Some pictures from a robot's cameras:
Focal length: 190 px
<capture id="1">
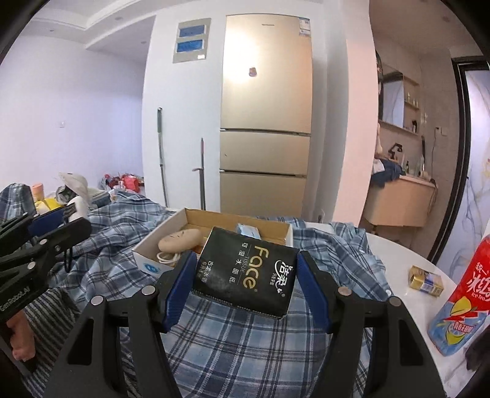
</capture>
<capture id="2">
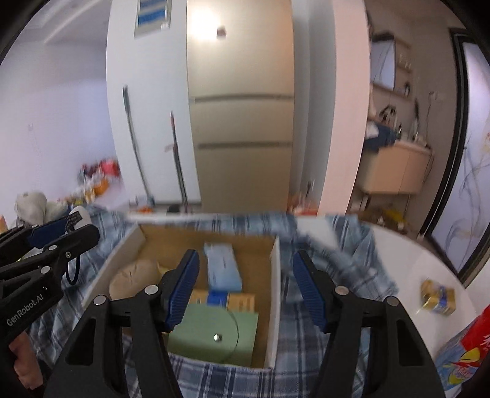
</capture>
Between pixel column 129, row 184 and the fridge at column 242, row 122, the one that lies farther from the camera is pixel column 129, row 184.
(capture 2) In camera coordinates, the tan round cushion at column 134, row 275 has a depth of 20.7 cm.
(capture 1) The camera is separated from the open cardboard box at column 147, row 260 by 24.5 cm.
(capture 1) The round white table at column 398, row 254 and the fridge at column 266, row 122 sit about 89.8 cm from each other.
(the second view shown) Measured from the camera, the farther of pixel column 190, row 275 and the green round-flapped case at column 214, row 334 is the green round-flapped case at column 214, row 334.
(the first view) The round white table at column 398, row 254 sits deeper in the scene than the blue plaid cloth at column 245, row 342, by 15.4 cm.
